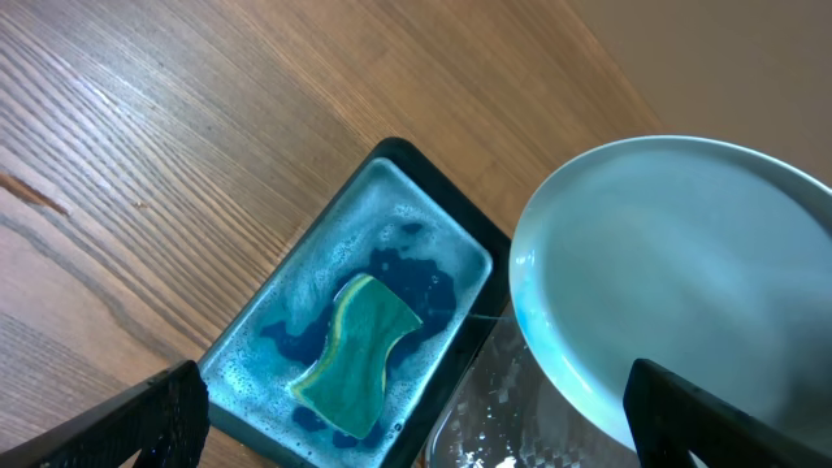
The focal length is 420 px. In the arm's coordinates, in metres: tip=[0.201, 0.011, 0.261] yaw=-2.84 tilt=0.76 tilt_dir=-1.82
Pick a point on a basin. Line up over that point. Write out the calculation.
Basin: at (281, 299)
Where the gripper would land: (263, 326)
Error right in the image ≈ 0.013 m
Error up in the image ≈ 0.021 m
Image right, in the arm's axes = (cos(yaw), sin(yaw)) = (cos(-2.84), sin(-2.84)) = (-0.955, -0.297)
Image up, in the arm's axes = (-sin(yaw), cos(yaw)) = (0.297, -0.955)
Move = error right × image right + error up × image up = 0.013 × (-0.955, -0.297) + 0.021 × (0.297, -0.955) = (-0.006, -0.024) m
Goal = tip + move = (0.201, 0.011) + (-0.006, -0.024) = (0.195, -0.013) m
Distance to move = √((-0.006)² + (-0.024)²) = 0.025 m
Lined up before the move (within 0.02 m)? 0.025 ≥ 0.02, so no
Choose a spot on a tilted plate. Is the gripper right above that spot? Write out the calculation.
Tilted plate: at (703, 286)
Where the gripper would land: (263, 326)
Error right in the image ≈ 0.182 m
Error up in the image ≈ 0.028 m
Image right, in the arm's axes = (cos(yaw), sin(yaw)) = (cos(-2.84), sin(-2.84)) = (-0.955, -0.297)
Image up, in the arm's axes = (-sin(yaw), cos(yaw)) = (0.297, -0.955)
Move = error right × image right + error up × image up = 0.182 × (-0.955, -0.297) + 0.028 × (0.297, -0.955) = (-0.165, -0.081) m
Goal = tip + move = (0.201, 0.011) + (-0.165, -0.081) = (0.036, -0.070) m
Distance to move = √((-0.165)² + (-0.081)²) = 0.184 m
Lined up (within 0.02 m)? 0.184 ≥ 0.02, so no
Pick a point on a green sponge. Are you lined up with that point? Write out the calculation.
Green sponge: at (354, 358)
Where the gripper would land: (263, 326)
Error right in the image ≈ 0.077 m
Error up in the image ≈ -0.028 m
Image right, in the arm's axes = (cos(yaw), sin(yaw)) = (cos(-2.84), sin(-2.84)) = (-0.955, -0.297)
Image up, in the arm's axes = (-sin(yaw), cos(yaw)) = (0.297, -0.955)
Move = error right × image right + error up × image up = 0.077 × (-0.955, -0.297) + (-0.028) × (0.297, -0.955) = (-0.082, 0.004) m
Goal = tip + move = (0.201, 0.011) + (-0.082, 0.004) = (0.119, 0.015) m
Distance to move = √((-0.082)² + 0.004²) = 0.082 m
Lined up (within 0.02 m)? 0.082 ≥ 0.02, so no
